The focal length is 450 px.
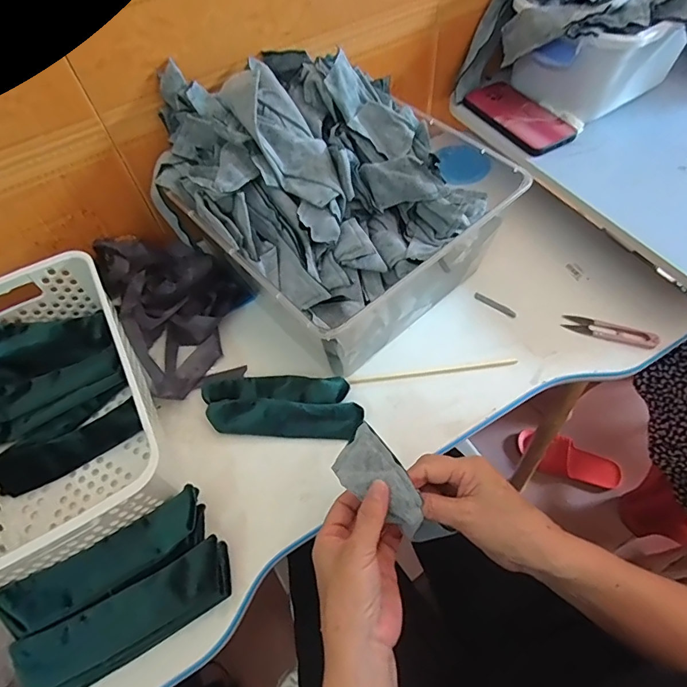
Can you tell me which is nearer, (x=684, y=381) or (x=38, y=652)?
(x=38, y=652)

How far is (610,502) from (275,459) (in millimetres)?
903

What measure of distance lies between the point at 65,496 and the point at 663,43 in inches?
37.64

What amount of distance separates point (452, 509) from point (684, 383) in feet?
2.186

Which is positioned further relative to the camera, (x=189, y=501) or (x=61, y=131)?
(x=61, y=131)

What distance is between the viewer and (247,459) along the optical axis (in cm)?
48.6

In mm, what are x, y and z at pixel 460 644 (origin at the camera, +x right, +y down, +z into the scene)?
(116, 301, 451)

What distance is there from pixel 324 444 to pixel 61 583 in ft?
0.882

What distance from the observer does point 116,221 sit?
598mm

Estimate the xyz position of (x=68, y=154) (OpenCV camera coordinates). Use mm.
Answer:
(-315, -216, 518)

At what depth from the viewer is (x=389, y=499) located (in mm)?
358

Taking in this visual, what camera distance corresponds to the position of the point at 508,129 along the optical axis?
64.3cm

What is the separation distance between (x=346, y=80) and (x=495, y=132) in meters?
0.257

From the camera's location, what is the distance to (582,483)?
3.464ft

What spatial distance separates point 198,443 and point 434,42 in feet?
2.105

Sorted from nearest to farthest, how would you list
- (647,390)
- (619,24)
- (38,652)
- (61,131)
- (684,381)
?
1. (38,652)
2. (61,131)
3. (619,24)
4. (684,381)
5. (647,390)

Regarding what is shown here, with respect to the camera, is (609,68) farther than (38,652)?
Yes

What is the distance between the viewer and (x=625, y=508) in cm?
100.7

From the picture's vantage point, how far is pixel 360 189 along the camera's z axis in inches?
20.07

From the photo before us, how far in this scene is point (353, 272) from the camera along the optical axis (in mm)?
487

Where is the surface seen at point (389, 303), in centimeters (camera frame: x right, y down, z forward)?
(4.9, -4.3, 48.8)

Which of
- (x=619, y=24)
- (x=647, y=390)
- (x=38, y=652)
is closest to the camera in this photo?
(x=38, y=652)

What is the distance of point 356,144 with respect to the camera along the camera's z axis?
1.715 ft
